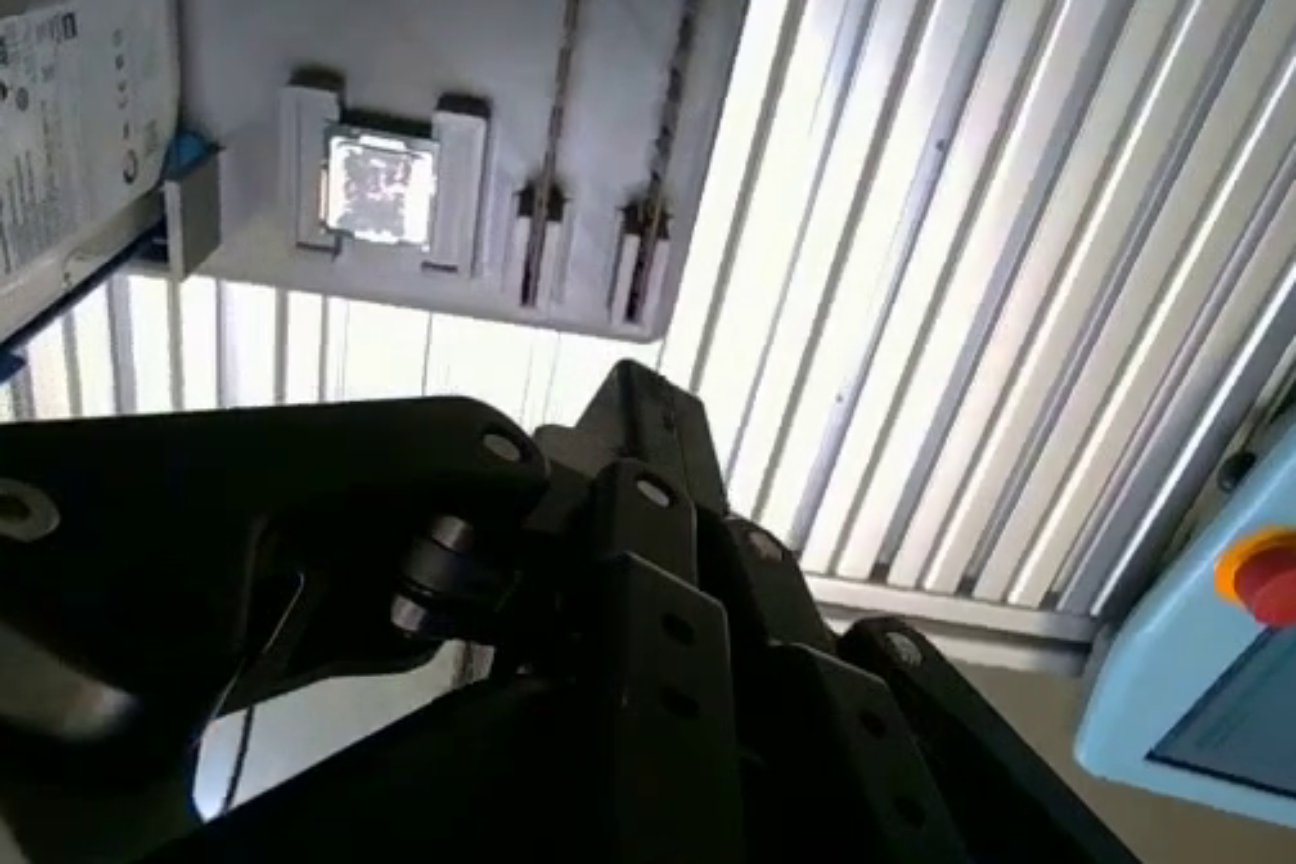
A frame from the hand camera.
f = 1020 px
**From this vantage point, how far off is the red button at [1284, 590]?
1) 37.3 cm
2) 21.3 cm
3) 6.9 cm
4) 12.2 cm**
1)

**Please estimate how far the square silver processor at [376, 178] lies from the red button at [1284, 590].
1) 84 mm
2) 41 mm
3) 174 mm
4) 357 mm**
4)

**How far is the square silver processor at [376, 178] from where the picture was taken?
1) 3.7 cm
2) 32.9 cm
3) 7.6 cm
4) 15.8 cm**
2)

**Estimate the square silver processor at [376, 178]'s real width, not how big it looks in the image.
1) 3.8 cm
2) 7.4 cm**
1)

